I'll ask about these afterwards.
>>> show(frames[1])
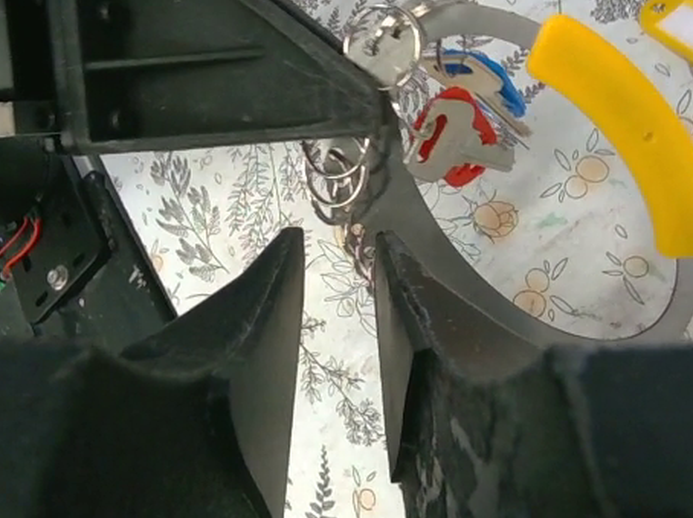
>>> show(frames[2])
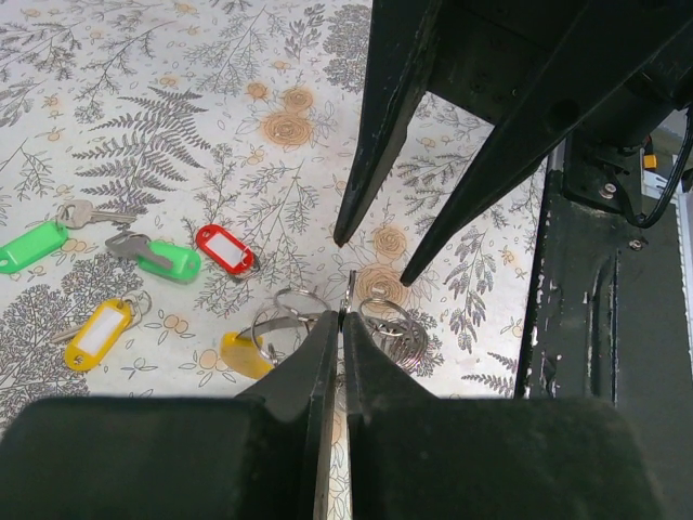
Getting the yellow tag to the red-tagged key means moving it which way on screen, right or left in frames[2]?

right

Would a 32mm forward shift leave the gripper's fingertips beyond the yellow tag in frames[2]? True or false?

false

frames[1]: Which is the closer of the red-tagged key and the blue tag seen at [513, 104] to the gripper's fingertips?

the red-tagged key

